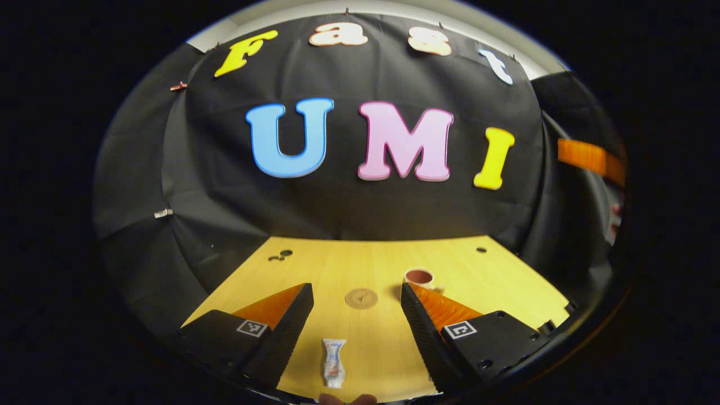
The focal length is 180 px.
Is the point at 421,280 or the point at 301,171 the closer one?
the point at 421,280

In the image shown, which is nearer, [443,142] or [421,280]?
[421,280]

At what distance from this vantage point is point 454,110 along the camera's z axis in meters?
0.53

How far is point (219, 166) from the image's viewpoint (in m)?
0.54

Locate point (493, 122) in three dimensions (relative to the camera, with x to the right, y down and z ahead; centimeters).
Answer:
(56.3, -40.8, 52.7)

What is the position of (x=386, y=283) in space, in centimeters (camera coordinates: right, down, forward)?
(8.3, 27.2, 51.9)

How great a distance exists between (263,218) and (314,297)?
451 mm

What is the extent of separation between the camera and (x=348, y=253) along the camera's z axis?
682 millimetres

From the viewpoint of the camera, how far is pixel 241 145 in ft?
1.74

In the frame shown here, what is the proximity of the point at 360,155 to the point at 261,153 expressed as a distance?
362mm

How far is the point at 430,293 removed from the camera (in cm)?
11.7

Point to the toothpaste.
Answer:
(333, 361)

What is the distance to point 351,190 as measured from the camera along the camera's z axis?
0.66m

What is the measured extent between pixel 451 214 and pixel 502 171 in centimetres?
34.7

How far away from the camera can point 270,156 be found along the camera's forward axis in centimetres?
56.8

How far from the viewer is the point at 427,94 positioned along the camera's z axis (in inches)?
19.72

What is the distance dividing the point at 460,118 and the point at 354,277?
30.10 inches

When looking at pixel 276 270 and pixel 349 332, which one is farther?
pixel 276 270
